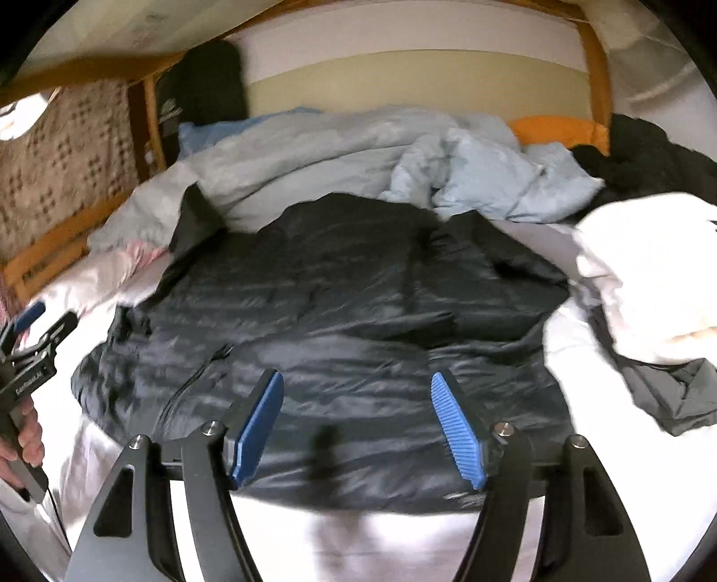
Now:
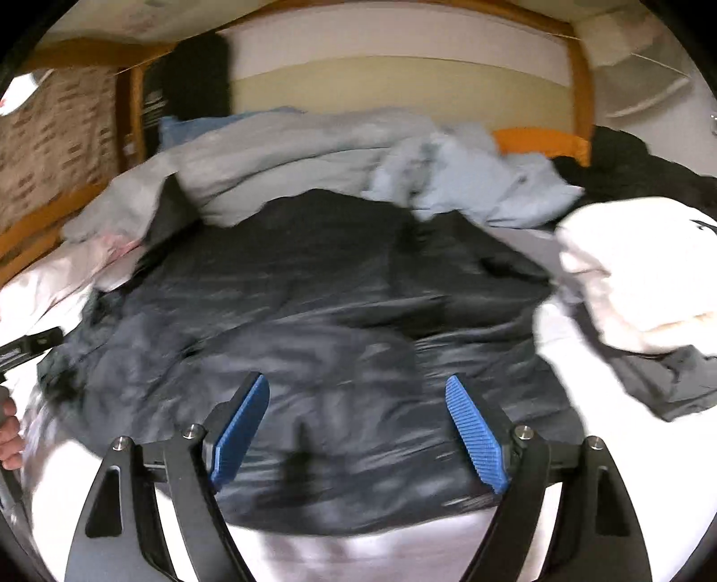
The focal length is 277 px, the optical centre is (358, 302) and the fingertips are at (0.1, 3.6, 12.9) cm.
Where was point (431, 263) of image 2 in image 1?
[447, 270]
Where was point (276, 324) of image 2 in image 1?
[297, 334]
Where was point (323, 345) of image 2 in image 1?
[341, 355]
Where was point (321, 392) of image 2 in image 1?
[337, 399]
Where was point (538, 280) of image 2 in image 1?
[556, 283]
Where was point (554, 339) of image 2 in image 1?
[566, 347]
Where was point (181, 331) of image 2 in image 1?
[208, 342]
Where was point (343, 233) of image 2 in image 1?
[362, 239]
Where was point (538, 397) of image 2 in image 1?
[541, 411]
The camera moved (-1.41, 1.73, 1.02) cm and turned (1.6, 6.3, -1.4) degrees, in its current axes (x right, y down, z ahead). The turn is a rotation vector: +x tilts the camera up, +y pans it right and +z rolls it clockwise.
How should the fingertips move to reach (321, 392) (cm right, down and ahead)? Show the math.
Same point in image 1: (337, 399)
Lens distortion: small
Without the rotation = (337, 399) rotated by (-1.6, -6.3, 1.4) degrees = (303, 408)
Parallax in x = 303 - 321 = -18 px
Pixels from centre = 303 - 358 = -55 px
Depth = (focal length × move right - pixels from centre × move ahead) / parallax = (277 × (-1.41) - (-55) × 1.02) / (-18) = (-390.57 - (-56.1)) / (-18) = -334.47 / (-18) = 18.6 cm
Right of the camera ≈ -2.6 cm
Down from the camera ≈ 6.4 cm
From the fingertips = (right, down, depth) - fingertips = (-2.6, 6.4, 18.6) - (0.1, 3.6, 12.9) = (-2.7, 2.8, 5.7) cm
If I closed now, would that point be between the fingertips? no
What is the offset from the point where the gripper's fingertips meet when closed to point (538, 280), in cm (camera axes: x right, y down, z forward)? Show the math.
Same point in image 1: (556, 283)
Lens distortion: too large to triangulate
Depth by eye ≈ 25.7 cm
Right of the camera ≈ 19.9 cm
Down from the camera ≈ -2.4 cm
From the fingertips = (right, down, depth) - fingertips = (19.9, -2.4, 25.7) - (0.1, 3.6, 12.9) = (19.8, -6.0, 12.8) cm
If I closed now, would that point be between the fingertips? no
